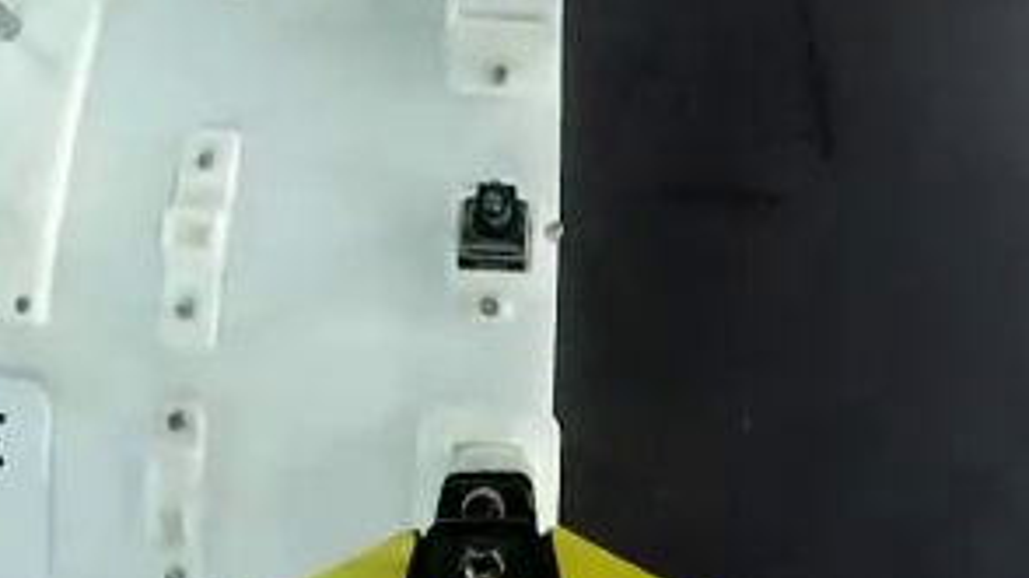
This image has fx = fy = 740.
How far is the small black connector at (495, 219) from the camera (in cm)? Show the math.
True size ≈ 2.0 cm
Edge pixels: (495, 180), (495, 267)
Size in pixels = 267 - 180 = 87 px
Distance from the camera = focal length * true size / size in pixels = 740 * 2.0 / 87 = 17.0 cm
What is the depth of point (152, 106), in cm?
18.9
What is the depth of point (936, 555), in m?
0.192
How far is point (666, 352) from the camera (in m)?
0.196
